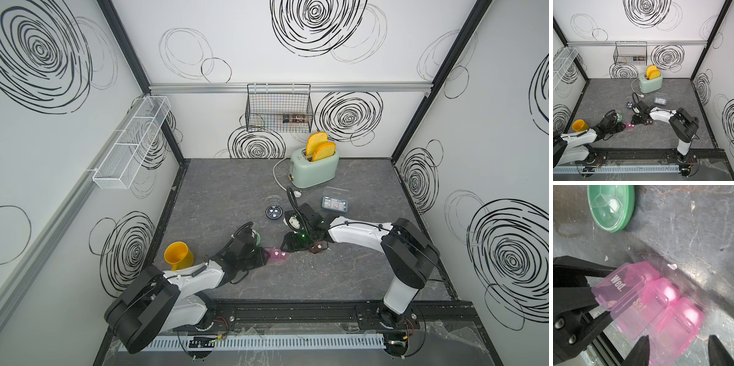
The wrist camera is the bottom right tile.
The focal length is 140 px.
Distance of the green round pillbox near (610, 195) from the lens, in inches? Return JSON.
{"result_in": 6.3}
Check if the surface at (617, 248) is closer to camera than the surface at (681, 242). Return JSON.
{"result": false}
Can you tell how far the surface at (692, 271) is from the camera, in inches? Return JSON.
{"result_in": 4.6}
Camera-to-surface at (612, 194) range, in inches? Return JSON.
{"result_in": 6.3}
